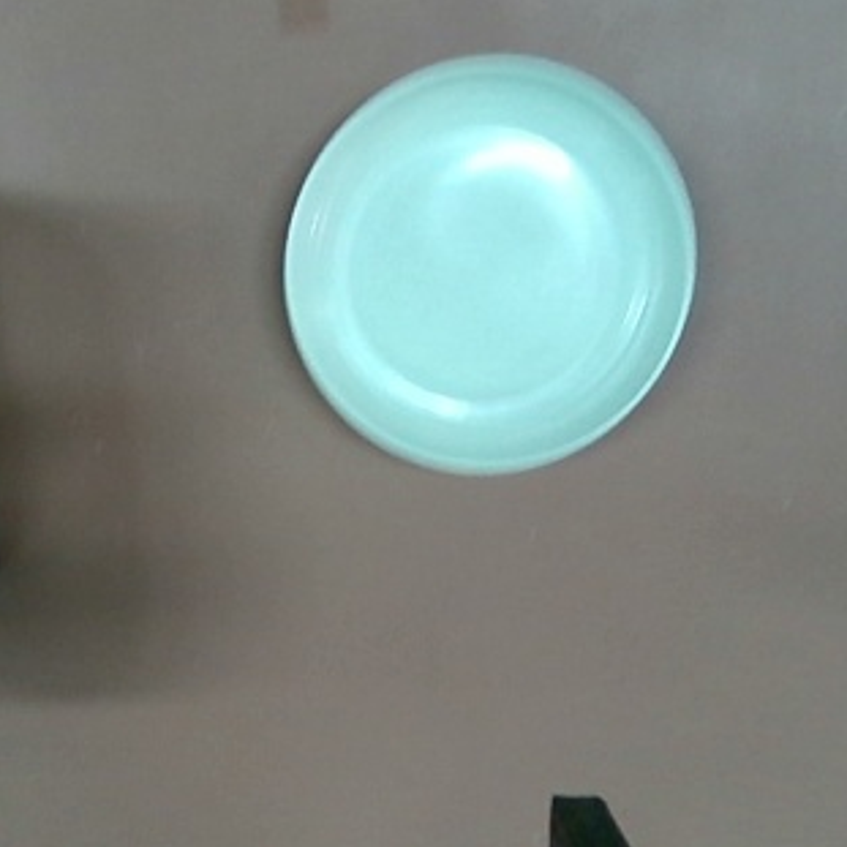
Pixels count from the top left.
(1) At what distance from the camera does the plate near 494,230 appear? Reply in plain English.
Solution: The distance from the camera to the plate near 494,230 is 52.7 cm.
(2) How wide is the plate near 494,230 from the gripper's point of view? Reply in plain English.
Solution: The plate near 494,230 measures 19.9 cm across.
